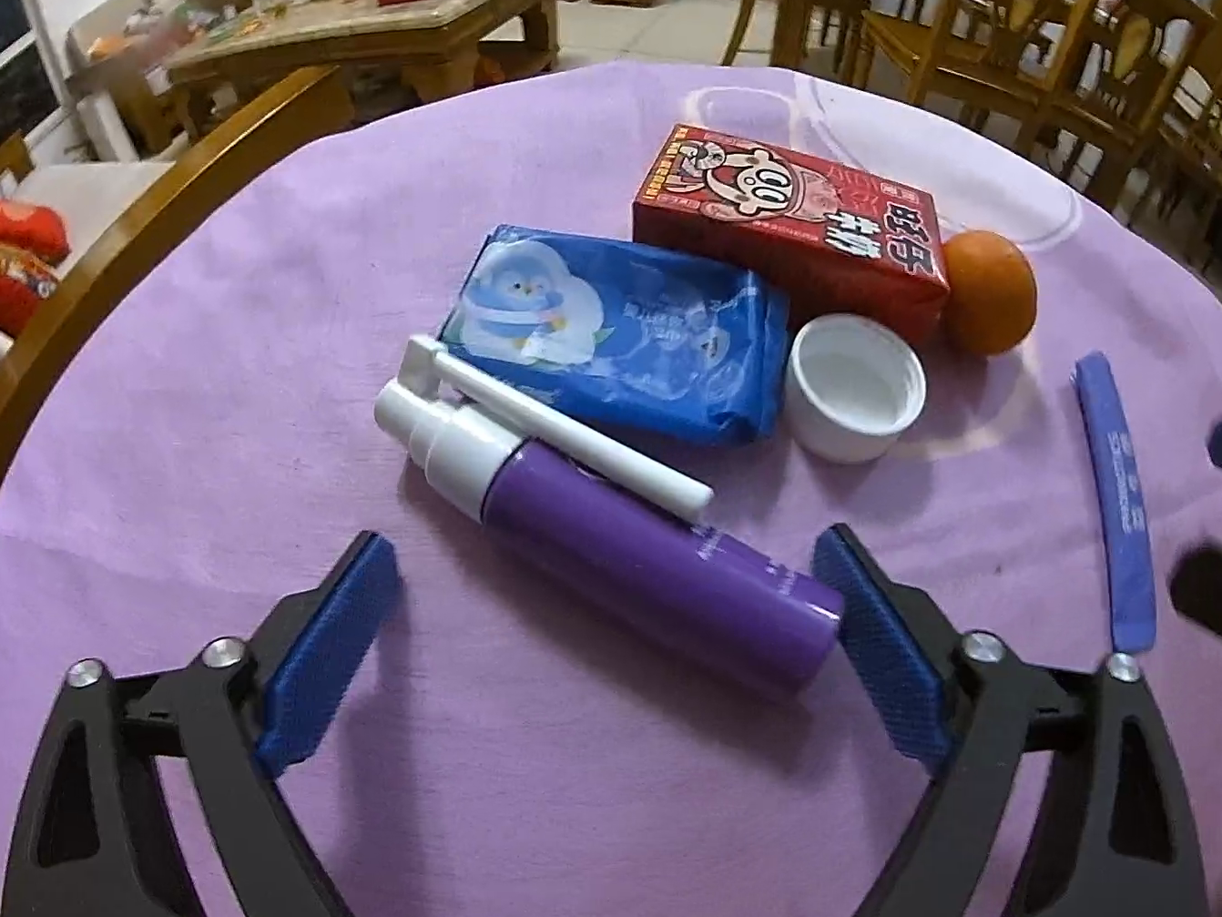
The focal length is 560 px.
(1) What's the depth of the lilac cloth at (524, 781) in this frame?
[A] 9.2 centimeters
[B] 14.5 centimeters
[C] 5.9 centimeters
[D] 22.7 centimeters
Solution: A
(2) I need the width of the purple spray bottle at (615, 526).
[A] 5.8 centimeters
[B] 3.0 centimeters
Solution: B
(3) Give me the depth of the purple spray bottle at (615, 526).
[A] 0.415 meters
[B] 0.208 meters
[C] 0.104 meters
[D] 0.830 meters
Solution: C
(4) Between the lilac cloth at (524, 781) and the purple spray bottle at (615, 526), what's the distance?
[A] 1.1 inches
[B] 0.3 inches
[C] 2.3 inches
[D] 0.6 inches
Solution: C
